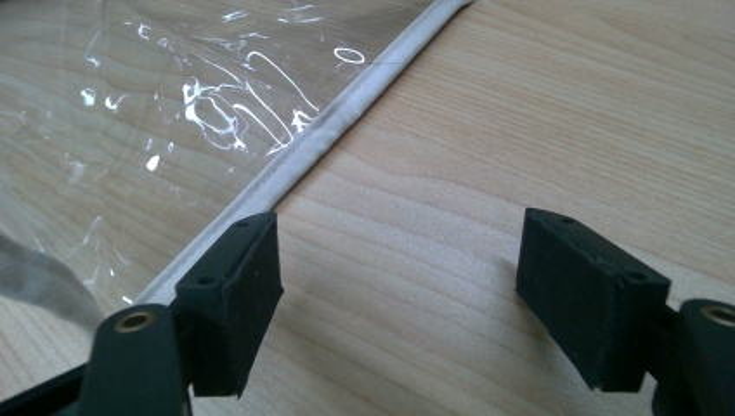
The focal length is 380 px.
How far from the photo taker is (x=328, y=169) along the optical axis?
15.6cm

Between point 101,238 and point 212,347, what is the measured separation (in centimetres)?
11.1

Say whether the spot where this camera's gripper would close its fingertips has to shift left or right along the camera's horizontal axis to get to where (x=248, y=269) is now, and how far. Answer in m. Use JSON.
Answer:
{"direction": "left", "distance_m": 0.033}

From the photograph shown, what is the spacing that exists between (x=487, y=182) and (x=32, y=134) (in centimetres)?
21.4

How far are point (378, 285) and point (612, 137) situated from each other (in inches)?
4.18

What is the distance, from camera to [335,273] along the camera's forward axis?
0.133 meters

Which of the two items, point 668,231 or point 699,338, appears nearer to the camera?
point 699,338

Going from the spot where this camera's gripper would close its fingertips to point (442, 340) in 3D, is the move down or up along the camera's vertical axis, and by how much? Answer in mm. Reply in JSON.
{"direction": "down", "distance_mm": 35}

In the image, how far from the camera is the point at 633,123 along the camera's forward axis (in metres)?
0.146

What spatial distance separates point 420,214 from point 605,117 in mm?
85

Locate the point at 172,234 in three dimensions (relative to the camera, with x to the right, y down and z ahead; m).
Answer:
(-0.077, 0.011, 0.149)

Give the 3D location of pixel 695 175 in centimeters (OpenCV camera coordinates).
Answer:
(11.6, -1.1, 13.2)

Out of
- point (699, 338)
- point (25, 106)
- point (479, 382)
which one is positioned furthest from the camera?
point (25, 106)

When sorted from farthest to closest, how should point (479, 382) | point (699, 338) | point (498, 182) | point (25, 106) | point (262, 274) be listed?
point (25, 106) > point (498, 182) > point (479, 382) > point (262, 274) > point (699, 338)

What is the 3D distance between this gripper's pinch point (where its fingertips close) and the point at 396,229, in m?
0.026

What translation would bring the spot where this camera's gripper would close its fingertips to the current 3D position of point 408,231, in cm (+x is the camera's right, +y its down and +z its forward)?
(0.6, 0.2, 2.6)

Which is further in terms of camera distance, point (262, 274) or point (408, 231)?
point (408, 231)

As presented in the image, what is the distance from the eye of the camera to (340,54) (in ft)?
0.603

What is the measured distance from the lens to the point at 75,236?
0.150 metres

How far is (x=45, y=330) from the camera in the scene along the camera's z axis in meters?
0.139

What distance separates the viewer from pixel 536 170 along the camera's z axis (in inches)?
5.60

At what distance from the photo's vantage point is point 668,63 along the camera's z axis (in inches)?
6.13

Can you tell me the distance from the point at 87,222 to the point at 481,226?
156 mm

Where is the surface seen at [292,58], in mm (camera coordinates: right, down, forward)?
(-37, -74, 185)

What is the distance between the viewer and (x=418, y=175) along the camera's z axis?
0.149 m

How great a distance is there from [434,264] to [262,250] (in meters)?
0.067
